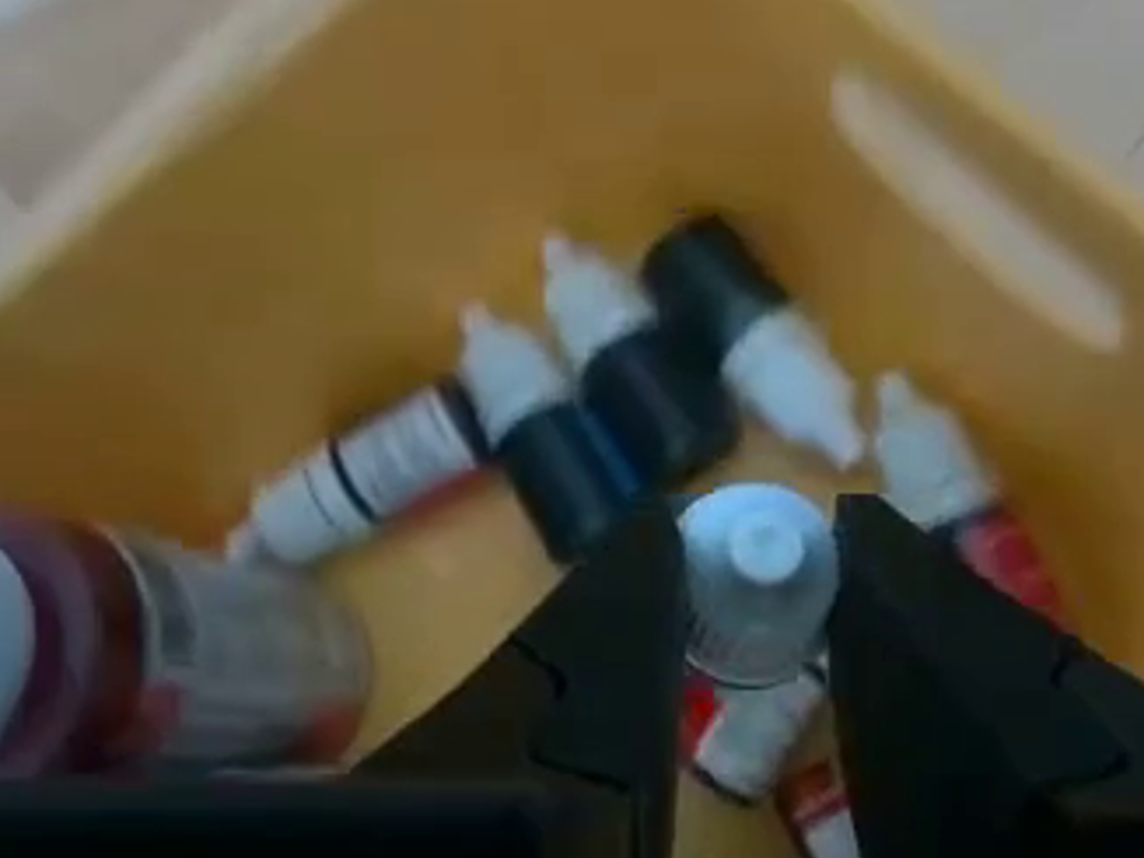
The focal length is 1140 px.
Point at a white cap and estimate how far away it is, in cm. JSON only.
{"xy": [792, 386], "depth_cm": 18.4}
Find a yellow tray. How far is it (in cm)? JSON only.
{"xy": [613, 64], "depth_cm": 17.3}
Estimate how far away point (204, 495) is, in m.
0.194
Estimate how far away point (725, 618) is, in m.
0.093
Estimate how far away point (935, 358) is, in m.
0.180
